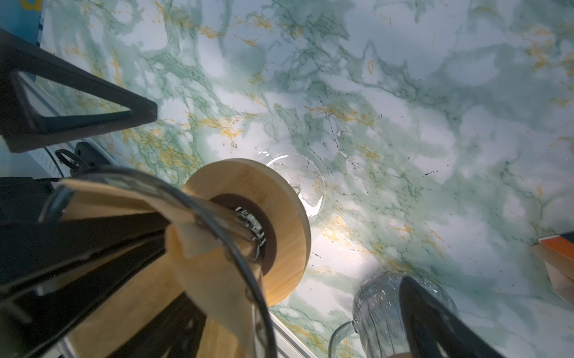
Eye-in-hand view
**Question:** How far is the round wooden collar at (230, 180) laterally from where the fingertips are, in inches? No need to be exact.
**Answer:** 2 to the left

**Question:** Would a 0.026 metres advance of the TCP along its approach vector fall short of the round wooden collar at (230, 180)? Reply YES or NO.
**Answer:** YES

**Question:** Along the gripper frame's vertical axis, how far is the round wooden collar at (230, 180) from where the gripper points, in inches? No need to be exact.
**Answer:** 1 up

